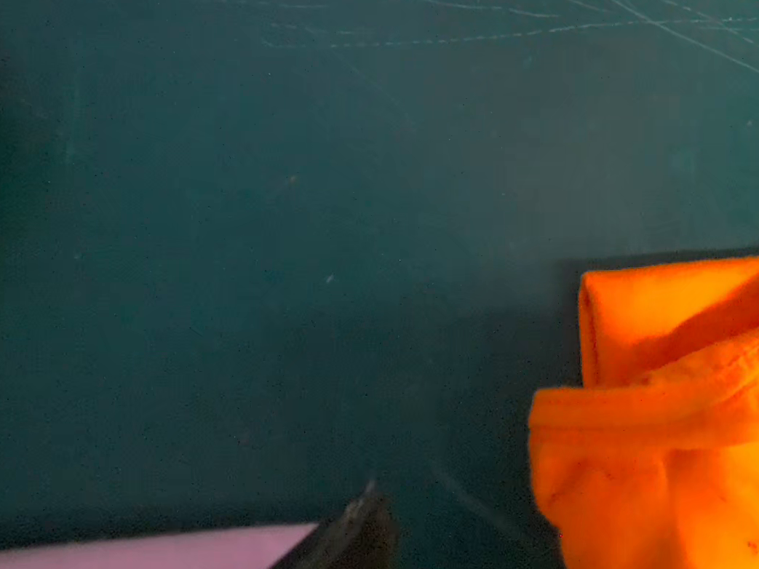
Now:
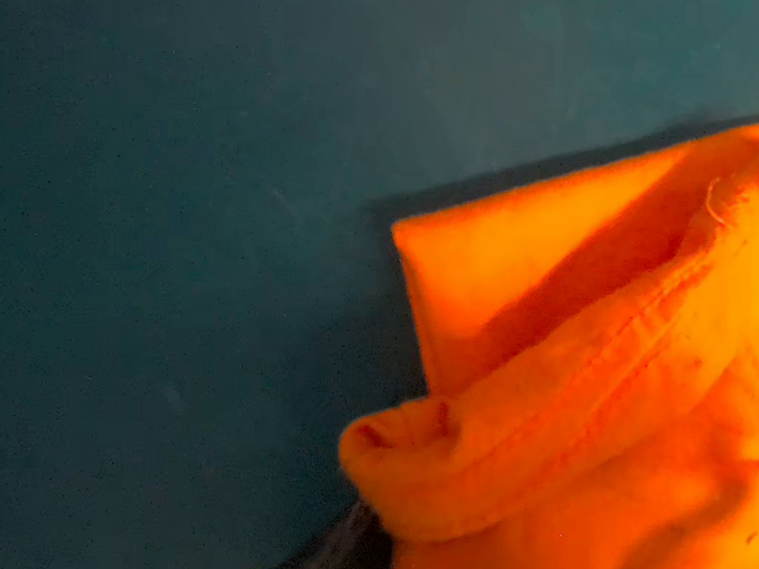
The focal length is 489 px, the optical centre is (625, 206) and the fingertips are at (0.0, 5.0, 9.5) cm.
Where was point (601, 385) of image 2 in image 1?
[715, 395]
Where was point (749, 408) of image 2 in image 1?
out of view
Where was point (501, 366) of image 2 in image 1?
[640, 377]
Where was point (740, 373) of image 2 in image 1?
out of view
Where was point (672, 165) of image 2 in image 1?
out of view
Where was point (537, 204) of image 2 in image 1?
[674, 276]
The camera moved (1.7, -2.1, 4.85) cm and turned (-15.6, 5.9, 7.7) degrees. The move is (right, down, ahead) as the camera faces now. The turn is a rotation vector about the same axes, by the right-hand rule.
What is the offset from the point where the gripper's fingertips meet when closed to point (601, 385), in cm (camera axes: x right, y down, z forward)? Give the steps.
Same point in image 1: (715, 395)
Lens distortion: small
With the camera's turn undone = (715, 395) rotated by (15.6, -5.9, -7.7) degrees = (674, 243)
Shift in y = 243 - 385 = -142 px
Pixels from centre = 243 - 206 = 37 px
Depth = (focal length * move down - pixels from centre * move ahead) / shift = (489 * (-2.1) - 37 * 4.85) / (-142) = (-1026.9 - 179.45) / (-142) = -1206.35 / (-142) = 8.5 cm
Right of the camera: about -0.4 cm
Down from the camera: about 2.9 cm
Offset = (right, down, depth) - fingertips = (-0.4, 2.9, 8.5) - (0.0, 5.0, 9.5) = (-0.4, -2.1, -1.0) cm
Would the fingertips close on that exact spot? no
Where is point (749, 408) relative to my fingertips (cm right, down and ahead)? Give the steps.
Same point in image 1: out of view, so can't triangulate
Depth by eye: about 10.7 cm
Right of the camera: about 2.7 cm
Down from the camera: about 4.1 cm
Offset = (right, down, depth) - fingertips = (2.7, 4.1, 10.7) - (0.0, 5.0, 9.5) = (2.7, -0.9, 1.2) cm
Would the fingertips close on that exact spot? maybe
